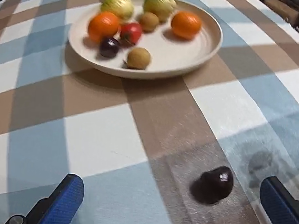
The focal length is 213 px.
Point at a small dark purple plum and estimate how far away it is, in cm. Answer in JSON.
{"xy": [212, 185], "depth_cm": 16.6}
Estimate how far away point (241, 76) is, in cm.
27.9
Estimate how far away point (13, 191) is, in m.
0.15
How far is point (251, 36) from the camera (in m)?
0.35
